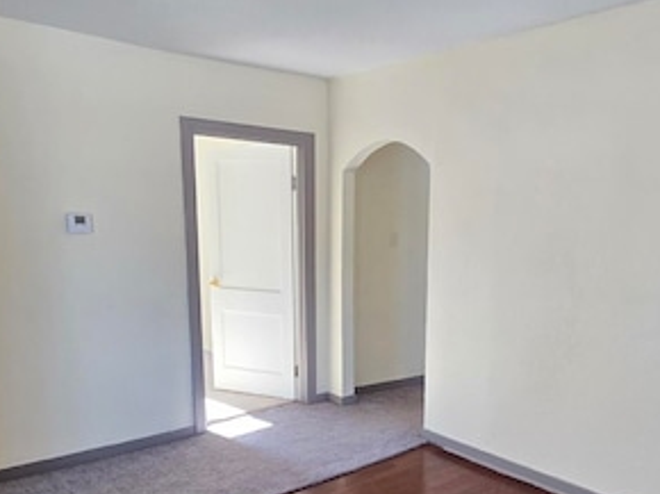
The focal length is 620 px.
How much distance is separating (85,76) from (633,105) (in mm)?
2909

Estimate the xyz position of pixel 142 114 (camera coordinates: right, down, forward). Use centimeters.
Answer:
(-104, -73, 404)

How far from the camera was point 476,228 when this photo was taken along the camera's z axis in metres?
3.58

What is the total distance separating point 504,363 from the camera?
11.2 feet

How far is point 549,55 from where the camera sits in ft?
10.3

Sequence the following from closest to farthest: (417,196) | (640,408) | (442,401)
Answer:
(640,408) < (442,401) < (417,196)

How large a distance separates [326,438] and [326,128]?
7.49 feet

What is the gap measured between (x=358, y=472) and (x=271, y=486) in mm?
513

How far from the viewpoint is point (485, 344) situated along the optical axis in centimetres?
354

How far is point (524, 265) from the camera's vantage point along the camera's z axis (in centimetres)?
328

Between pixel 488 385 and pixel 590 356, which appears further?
pixel 488 385

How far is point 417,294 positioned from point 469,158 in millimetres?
2111

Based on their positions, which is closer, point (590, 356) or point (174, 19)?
point (590, 356)

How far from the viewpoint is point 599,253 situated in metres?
2.87

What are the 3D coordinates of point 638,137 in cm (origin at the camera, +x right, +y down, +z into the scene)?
(143, -50, 272)

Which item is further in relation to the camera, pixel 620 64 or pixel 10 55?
pixel 10 55

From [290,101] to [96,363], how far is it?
217 cm

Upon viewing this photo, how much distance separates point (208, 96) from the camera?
4.29 metres

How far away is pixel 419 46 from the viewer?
12.2ft

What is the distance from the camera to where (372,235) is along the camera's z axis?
5.25 metres

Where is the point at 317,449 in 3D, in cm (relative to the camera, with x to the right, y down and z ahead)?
(-6, 131, 389)

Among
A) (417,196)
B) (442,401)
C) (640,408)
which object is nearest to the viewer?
(640,408)

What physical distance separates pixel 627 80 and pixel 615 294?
988 mm
